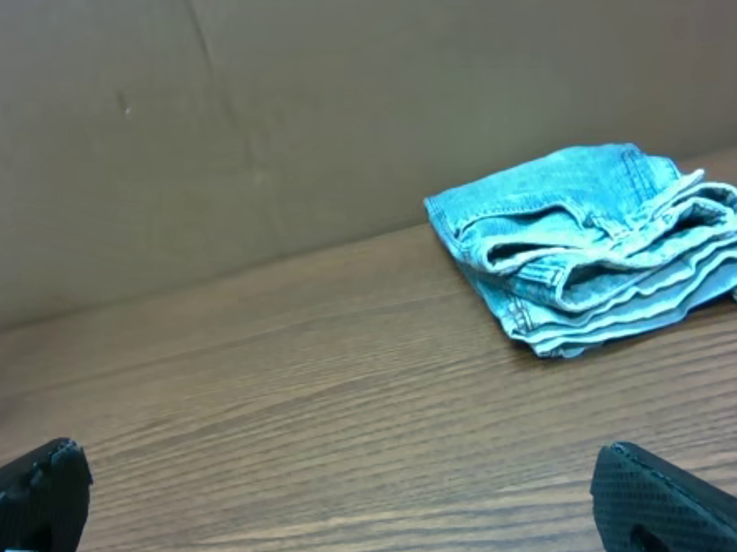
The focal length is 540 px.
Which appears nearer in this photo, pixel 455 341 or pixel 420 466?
pixel 420 466

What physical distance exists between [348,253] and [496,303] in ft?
0.798

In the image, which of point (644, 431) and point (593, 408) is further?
point (593, 408)

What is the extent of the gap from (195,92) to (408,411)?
0.383 metres

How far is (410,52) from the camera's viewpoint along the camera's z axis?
53.5 centimetres

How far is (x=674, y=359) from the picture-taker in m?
0.350

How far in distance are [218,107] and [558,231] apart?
35.3 cm

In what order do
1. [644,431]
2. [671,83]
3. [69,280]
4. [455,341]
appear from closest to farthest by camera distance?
1. [644,431]
2. [455,341]
3. [671,83]
4. [69,280]

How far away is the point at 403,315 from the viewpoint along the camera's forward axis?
0.474 m

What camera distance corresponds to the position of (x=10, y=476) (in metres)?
0.073

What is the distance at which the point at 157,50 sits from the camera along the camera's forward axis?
20.09 inches

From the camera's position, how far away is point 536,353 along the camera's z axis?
1.198 ft

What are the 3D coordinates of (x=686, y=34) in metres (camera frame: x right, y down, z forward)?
(0.318, -0.243, 0.552)

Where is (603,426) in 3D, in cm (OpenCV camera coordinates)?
(13.5, 8.7, 31.8)

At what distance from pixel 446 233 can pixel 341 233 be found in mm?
170

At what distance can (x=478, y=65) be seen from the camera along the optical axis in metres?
0.549

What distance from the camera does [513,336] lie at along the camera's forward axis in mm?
375

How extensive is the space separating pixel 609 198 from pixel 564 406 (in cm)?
23.0

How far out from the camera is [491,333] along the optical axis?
1.381ft

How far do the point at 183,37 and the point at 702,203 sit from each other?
0.461 metres

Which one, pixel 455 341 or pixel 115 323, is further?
pixel 115 323

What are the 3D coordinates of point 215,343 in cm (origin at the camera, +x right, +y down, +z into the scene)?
(-14.9, 6.5, 51.6)

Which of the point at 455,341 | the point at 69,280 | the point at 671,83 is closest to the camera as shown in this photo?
the point at 455,341
